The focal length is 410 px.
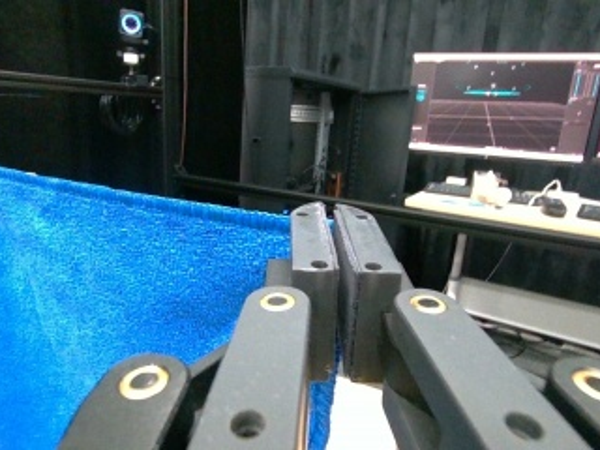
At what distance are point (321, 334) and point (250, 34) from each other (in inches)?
102.30

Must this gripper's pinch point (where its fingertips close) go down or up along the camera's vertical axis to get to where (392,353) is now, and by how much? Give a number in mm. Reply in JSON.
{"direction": "down", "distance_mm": 17}

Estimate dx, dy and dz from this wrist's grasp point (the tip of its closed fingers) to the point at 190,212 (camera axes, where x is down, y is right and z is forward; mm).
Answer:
(-11, -51, 49)

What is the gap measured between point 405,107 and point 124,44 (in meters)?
1.000

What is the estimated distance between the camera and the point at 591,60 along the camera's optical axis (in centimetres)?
131.3

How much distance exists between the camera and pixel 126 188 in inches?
59.47

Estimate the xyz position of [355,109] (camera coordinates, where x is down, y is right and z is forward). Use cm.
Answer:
(-57.1, 27.3, 201.9)

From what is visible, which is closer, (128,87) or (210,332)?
(210,332)

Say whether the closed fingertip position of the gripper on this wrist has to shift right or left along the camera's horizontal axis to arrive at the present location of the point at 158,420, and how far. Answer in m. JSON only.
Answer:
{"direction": "left", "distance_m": 0.025}

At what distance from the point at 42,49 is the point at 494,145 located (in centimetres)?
148.8

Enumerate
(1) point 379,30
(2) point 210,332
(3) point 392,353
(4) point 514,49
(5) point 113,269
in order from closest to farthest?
(3) point 392,353 → (2) point 210,332 → (5) point 113,269 → (4) point 514,49 → (1) point 379,30

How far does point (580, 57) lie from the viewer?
1323mm

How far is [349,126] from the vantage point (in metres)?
2.043

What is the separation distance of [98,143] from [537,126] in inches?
59.55

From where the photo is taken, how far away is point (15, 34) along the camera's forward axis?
109.7 cm

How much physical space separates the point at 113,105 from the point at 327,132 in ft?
3.542

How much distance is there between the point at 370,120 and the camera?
1879 mm

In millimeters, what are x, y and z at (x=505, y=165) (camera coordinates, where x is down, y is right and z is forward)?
(-261, 907, 1803)

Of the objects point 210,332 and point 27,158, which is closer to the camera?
point 210,332

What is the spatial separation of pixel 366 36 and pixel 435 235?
1058mm

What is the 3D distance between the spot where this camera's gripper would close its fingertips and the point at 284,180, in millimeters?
1544

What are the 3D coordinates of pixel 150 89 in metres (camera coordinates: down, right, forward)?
(-0.475, -0.521, 1.414)

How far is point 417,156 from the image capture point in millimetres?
2023

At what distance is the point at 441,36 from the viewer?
6.164ft

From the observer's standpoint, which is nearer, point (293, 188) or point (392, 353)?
point (392, 353)

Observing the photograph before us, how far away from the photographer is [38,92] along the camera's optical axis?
112.4cm

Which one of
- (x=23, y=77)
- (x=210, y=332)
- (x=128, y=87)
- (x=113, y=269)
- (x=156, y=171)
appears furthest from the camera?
(x=156, y=171)
